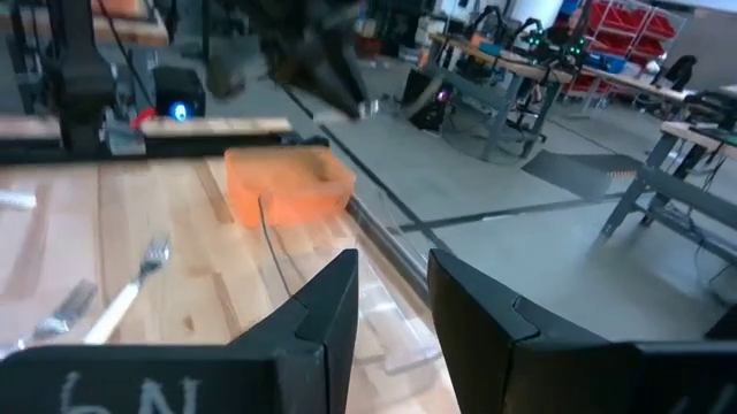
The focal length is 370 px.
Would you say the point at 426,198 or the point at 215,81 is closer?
the point at 215,81

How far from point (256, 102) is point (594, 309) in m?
2.92

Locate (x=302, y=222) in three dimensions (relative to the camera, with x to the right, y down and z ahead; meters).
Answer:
(-0.099, 0.029, 0.585)

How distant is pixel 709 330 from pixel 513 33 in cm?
259.2

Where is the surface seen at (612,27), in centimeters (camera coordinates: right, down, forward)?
(313.0, -225.4, 472.1)

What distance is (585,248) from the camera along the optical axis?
236.8 centimetres

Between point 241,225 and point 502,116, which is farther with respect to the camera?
point 502,116

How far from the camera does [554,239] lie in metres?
2.38

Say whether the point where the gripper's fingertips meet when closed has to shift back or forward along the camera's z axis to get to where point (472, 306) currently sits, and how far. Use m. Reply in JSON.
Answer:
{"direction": "back", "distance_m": 0.033}

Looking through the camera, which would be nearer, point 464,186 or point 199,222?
point 199,222

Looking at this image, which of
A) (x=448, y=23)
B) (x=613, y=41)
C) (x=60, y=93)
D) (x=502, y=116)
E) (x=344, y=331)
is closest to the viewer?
(x=344, y=331)

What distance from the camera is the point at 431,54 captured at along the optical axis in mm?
3651

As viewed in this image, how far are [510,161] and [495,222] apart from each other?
3.915 feet

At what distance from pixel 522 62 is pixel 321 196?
303.3 centimetres

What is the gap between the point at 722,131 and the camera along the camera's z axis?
85.90 inches

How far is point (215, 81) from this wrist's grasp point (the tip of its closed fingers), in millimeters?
227

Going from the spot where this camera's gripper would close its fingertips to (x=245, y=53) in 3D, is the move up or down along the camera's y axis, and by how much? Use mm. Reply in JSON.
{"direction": "up", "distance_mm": 128}

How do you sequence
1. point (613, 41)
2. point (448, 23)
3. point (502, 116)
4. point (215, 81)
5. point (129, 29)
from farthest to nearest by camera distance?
point (613, 41), point (448, 23), point (502, 116), point (129, 29), point (215, 81)

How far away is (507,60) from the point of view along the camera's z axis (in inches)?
118.63

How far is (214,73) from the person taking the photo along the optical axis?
26.6 centimetres

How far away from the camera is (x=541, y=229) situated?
2.46m

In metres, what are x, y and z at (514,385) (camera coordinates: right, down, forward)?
(0.025, 0.030, 0.062)

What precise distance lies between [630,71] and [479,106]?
8.442ft

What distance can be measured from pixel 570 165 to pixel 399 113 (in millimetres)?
1767

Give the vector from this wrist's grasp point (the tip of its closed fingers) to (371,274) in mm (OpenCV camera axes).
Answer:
(-3, 78, 409)

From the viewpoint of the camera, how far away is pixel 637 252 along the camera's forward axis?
246.0 cm

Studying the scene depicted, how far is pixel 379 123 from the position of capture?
3.55 metres
